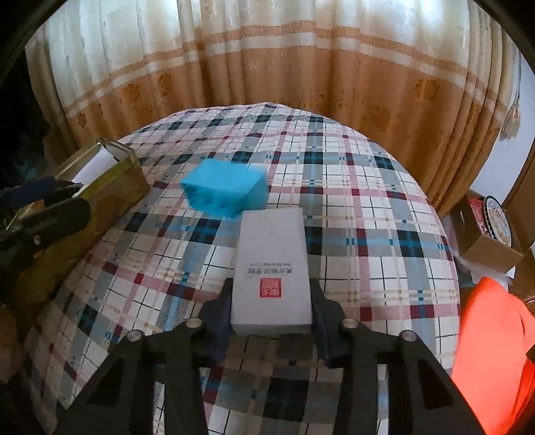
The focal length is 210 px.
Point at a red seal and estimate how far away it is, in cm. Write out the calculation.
Pixel: (271, 287)
Edges: (259, 287), (281, 287)
Apparent size = 281 - 259 = 22 px
Actual size: about 1.1 cm
Depth = focal length * actual size / apparent size = 210 * 1.1 / 22 = 10.5 cm
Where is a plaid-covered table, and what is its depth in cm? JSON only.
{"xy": [368, 207], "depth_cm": 15.7}
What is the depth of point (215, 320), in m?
0.080
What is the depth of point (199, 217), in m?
0.170
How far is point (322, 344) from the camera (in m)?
0.073
